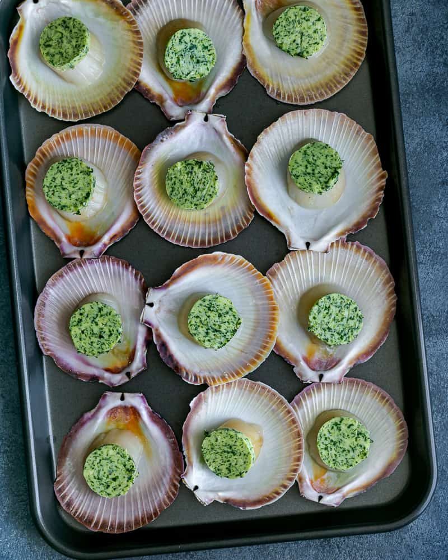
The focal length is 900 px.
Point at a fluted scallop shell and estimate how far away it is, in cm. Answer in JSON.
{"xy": [322, 281], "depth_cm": 56.1}
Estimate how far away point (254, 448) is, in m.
0.550
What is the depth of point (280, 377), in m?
0.562
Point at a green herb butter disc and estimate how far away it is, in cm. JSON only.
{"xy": [213, 321], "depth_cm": 53.8}
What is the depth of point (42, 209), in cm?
55.2
